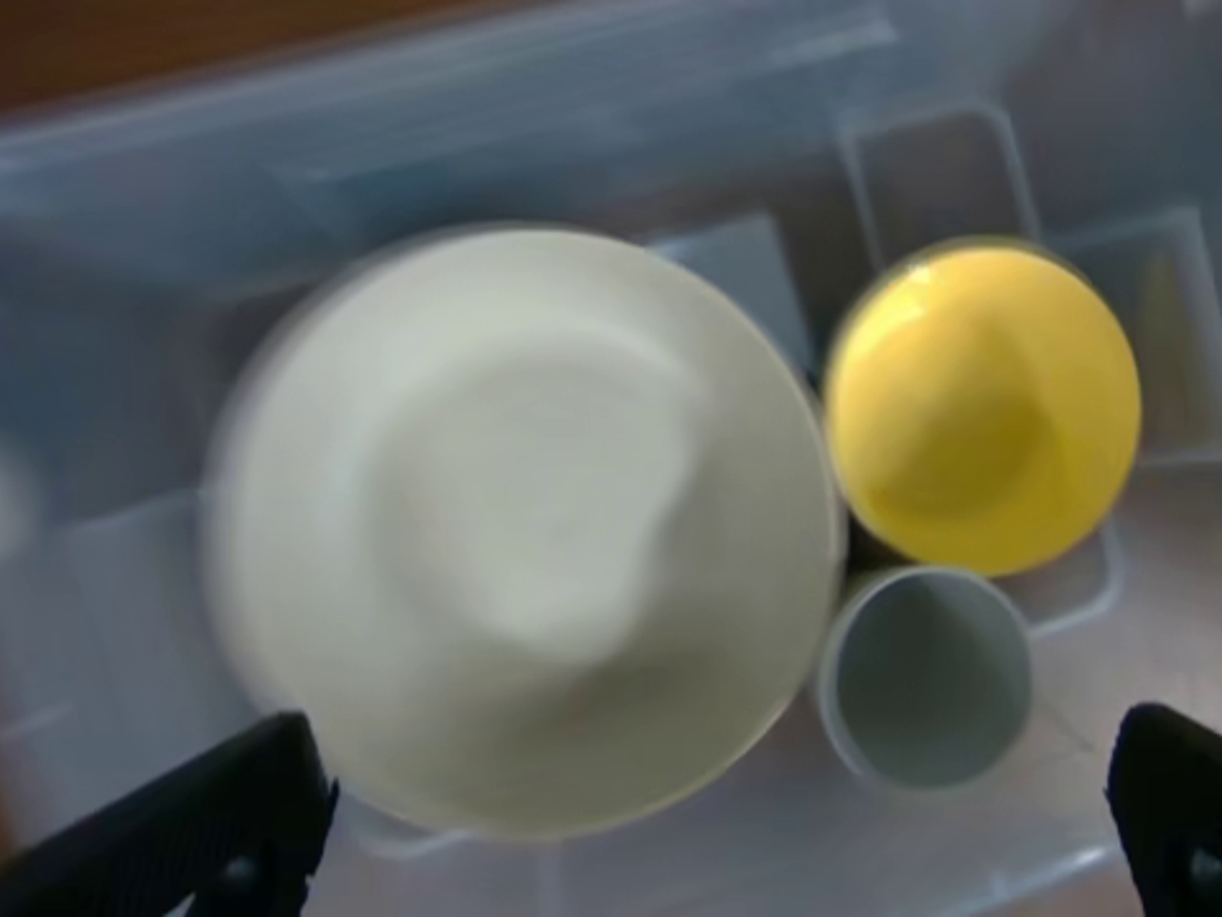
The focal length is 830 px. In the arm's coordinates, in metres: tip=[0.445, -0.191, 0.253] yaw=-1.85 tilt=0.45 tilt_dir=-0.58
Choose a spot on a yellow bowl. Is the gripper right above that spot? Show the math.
Yellow bowl: at (983, 378)
Going straight down, the gripper lands at: (643, 531)
Offset right in the image ≈ 0.138 m
Offset up in the image ≈ 0.062 m
Image right, in the arm's axes = (cos(yaw), sin(yaw)) = (cos(-1.85), sin(-1.85)) = (-0.276, -0.961)
Image up, in the arm's axes = (-sin(yaw), cos(yaw)) = (0.961, -0.276)
Move = offset right · image right + offset up · image up = 0.138 · (-0.276, -0.961) + 0.062 · (0.961, -0.276) = (0.021, -0.150) m
Goal = tip + move = (0.445, -0.191) + (0.021, -0.150) = (0.466, -0.341) m
Length of the move = √(0.021² + (-0.150)²) = 0.151 m
Lined up (within 0.02 m)? 0.151 ≥ 0.02, so no
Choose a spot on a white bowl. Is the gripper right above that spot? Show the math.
White bowl: at (525, 536)
Going straight down, the gripper lands at: (643, 531)
Offset right in the image ≈ -0.045 m
Offset up in the image ≈ -0.002 m
Image right, in the arm's axes = (cos(yaw), sin(yaw)) = (cos(-1.85), sin(-1.85)) = (-0.276, -0.961)
Image up, in the arm's axes = (-sin(yaw), cos(yaw)) = (0.961, -0.276)
Move = offset right · image right + offset up · image up = -0.045 · (-0.276, -0.961) + (-0.002) · (0.961, -0.276) = (0.010, 0.044) m
Goal = tip + move = (0.445, -0.191) + (0.010, 0.044) = (0.455, -0.147) m
Length of the move = √(0.010² + 0.044²) = 0.045 m
Lined up (within 0.02 m)? 0.045 ≥ 0.02, so no
